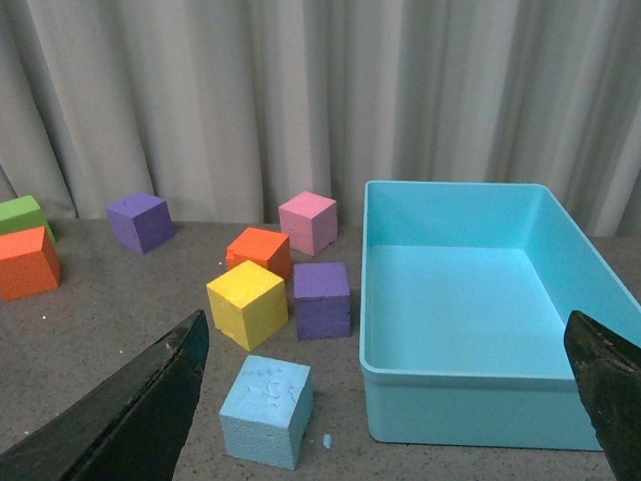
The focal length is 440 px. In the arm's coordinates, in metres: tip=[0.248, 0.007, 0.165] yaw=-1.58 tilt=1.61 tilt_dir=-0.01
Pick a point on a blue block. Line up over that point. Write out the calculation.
Blue block: pixel (266, 412)
Going straight down, the gripper lands: below the image
Gap right in the image: about -0.074 m
Gap up in the image: about 0.150 m
Image right, in the arm's axes = (cos(yaw), sin(yaw)) = (cos(-1.58), sin(-1.58)) = (-0.009, -1.000)
Image up, in the arm's axes = (-sin(yaw), cos(yaw)) = (1.000, -0.009)
Move = gap right * image right + gap up * image up = -0.074 * (-0.009, -1.000) + 0.150 * (1.000, -0.009) = (0.151, 0.073) m
New position = tip + move = (0.248, 0.007) + (0.151, 0.073) = (0.399, 0.080) m
Length of the move = sqrt(0.151^2 + 0.073^2) = 0.168 m
Already lined up (within 0.02 m)? 0.168 >= 0.02, so no
